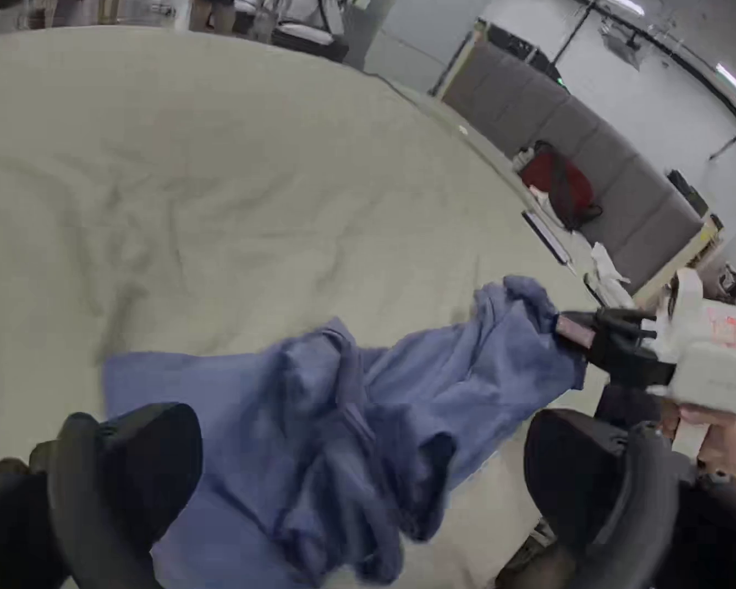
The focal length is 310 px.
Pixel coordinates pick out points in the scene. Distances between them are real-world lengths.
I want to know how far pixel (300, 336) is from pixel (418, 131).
67.1 cm.
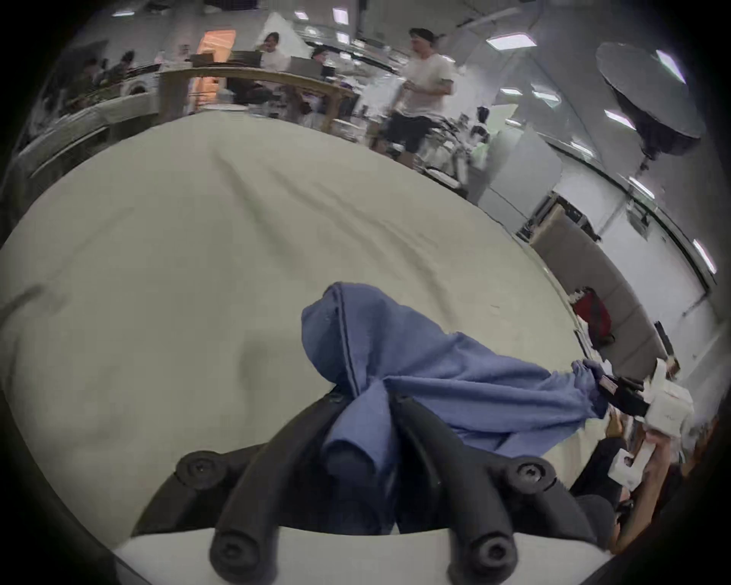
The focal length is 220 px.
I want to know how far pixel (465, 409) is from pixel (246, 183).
37.0 cm.
